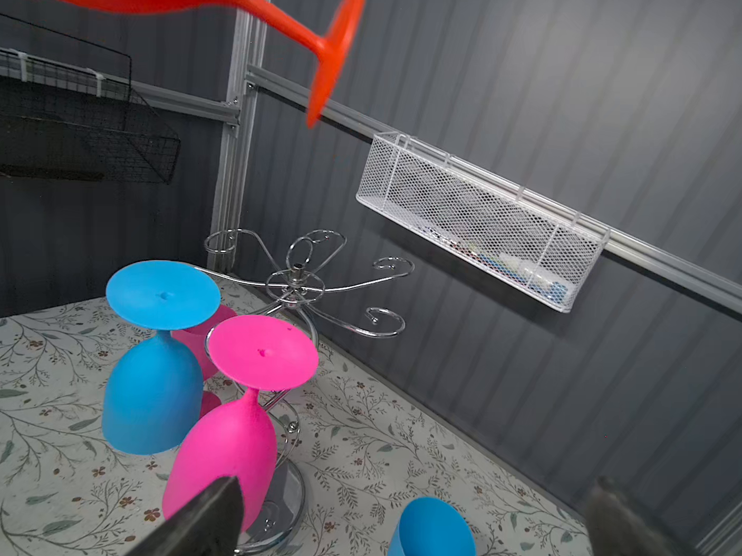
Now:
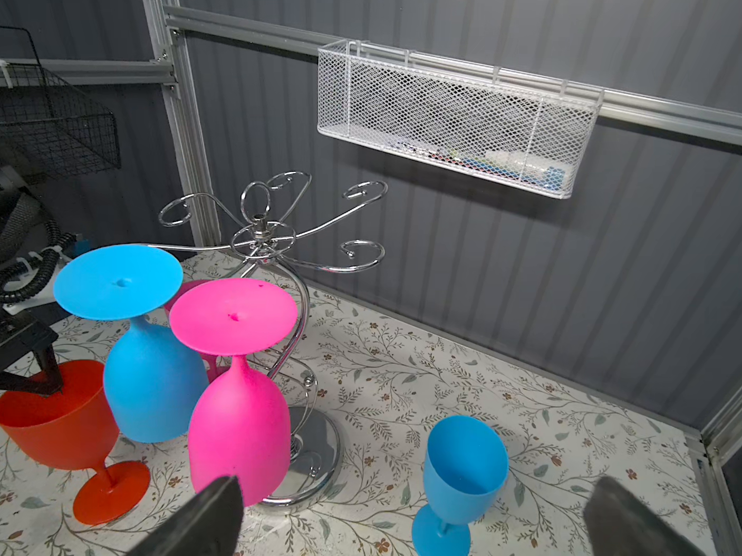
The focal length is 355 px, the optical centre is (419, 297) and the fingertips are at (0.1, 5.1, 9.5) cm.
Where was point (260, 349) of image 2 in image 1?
[279, 388]
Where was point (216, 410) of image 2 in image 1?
[213, 435]
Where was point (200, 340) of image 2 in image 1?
[229, 366]
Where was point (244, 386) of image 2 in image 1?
[248, 419]
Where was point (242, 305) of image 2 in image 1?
[272, 344]
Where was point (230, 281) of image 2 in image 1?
[264, 318]
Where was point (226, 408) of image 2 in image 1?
[224, 436]
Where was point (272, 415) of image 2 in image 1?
[263, 452]
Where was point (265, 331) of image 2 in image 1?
[287, 372]
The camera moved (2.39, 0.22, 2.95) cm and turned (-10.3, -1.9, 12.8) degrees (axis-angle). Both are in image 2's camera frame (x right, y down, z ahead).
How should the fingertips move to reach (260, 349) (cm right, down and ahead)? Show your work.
Match in image 1: (279, 388)
Lens distortion: small
Without the rotation = (279, 388) rotated by (10.3, 1.9, -12.8) degrees = (313, 348)
Parallax in x = 313 − 260 = 53 px
Pixels from centre = 313 − 419 = -106 px
Depth = (focal length × move right − pixels from centre × move ahead) / parallax = (355 × 2.39 − (-106) × 2.95) / 53 = (848.45 − (-312.7)) / 53 = 1161.15 / 53 = 21.9 cm
Right of the camera ≈ -9.8 cm
Down from the camera ≈ 3.0 cm
From the fingertips = (right, down, depth) − fingertips = (-9.8, 3.0, 21.9) − (0.1, 5.1, 9.5) = (-9.9, -2.1, 12.4) cm
Between the fingers? no
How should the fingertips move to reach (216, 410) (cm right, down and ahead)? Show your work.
Match in image 1: (213, 435)
Lens distortion: small
Without the rotation = (213, 435) rotated by (10.3, 1.9, -12.8) degrees = (266, 401)
Parallax in x = 266 − 216 = 50 px
Pixels from centre = 266 − 419 = -153 px
Depth = (focal length × move right − pixels from centre × move ahead) / parallax = (355 × 2.39 − (-153) × 2.95) / 50 = (848.45 − (-451.35)) / 50 = 1299.8 / 50 = 26.0 cm
Right of the camera ≈ -14.8 cm
Down from the camera ≈ 7.8 cm
From the fingertips = (right, down, depth) − fingertips = (-14.8, 7.8, 26.0) − (0.1, 5.1, 9.5) = (-14.9, 2.7, 16.5) cm
Between the fingers? no
